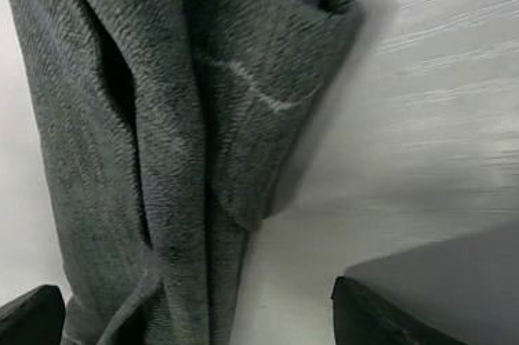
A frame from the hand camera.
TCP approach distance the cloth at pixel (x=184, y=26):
0.9 inches
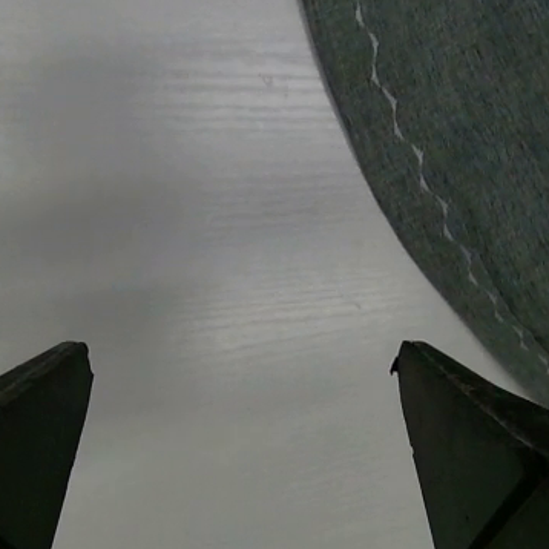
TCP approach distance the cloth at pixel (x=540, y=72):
5.5 inches
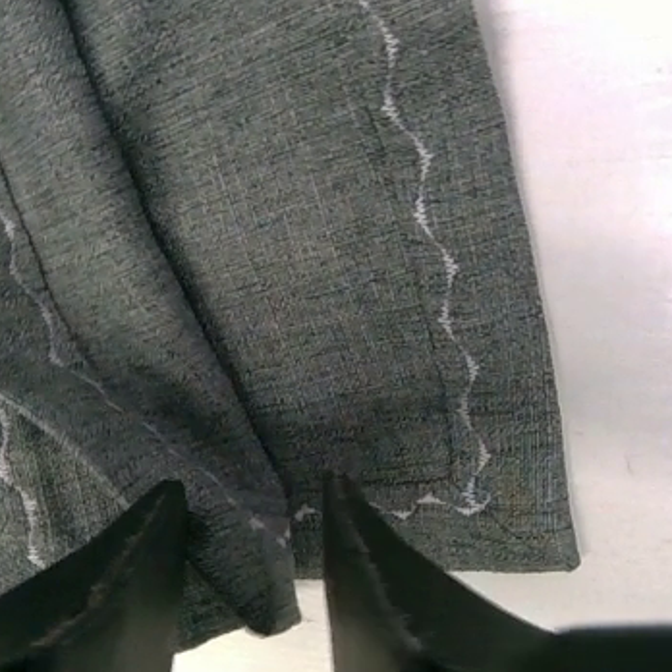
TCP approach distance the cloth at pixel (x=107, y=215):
2.2 inches
